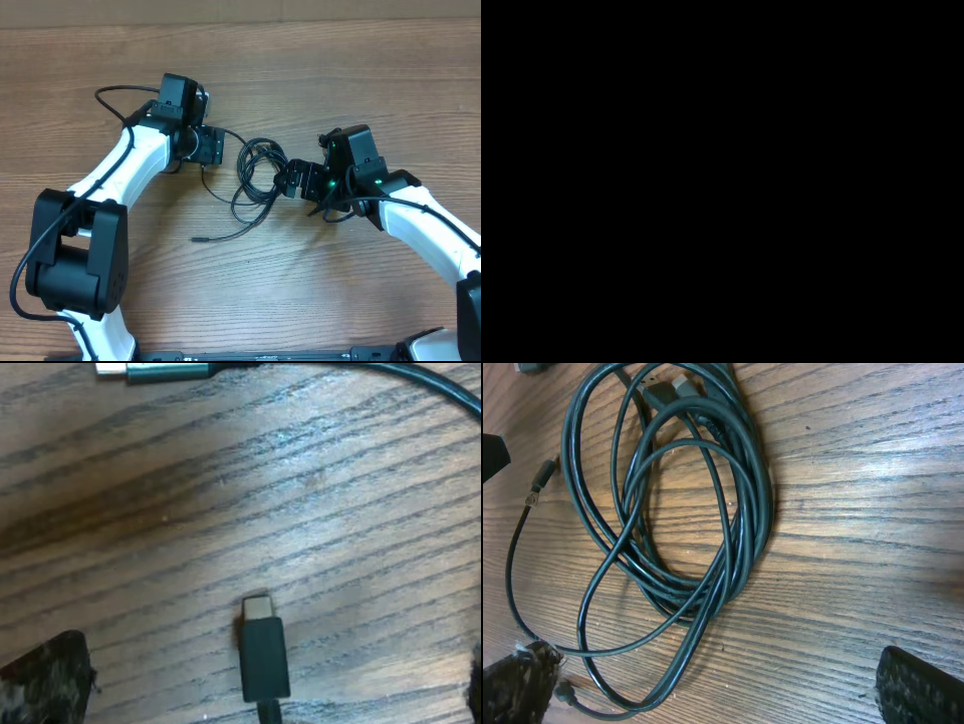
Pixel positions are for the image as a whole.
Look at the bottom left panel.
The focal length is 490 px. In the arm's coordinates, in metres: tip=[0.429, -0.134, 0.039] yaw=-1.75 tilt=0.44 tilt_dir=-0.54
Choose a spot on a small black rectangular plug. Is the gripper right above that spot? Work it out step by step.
Small black rectangular plug: at (262, 654)
Where the gripper would land: (258, 603)
Gap right in the image ≈ 0.000 m
Gap up in the image ≈ -0.012 m
Image right, in the arm's axes = (cos(yaw), sin(yaw)) = (cos(-1.75), sin(-1.75)) = (-0.178, -0.984)
Image up, in the arm's axes = (-sin(yaw), cos(yaw)) = (0.984, -0.178)
Move = gap right × image right + gap up × image up = 0.000 × (-0.178, -0.984) + (-0.012) × (0.984, -0.178) = (-0.012, 0.002) m
Goal = tip + move = (0.429, -0.134) + (-0.012, 0.002) = (0.417, -0.132) m
Distance to move = √((-0.012)² + 0.002²) = 0.012 m
Lined up (within 0.02 m)? 0.012 < 0.02, so yes
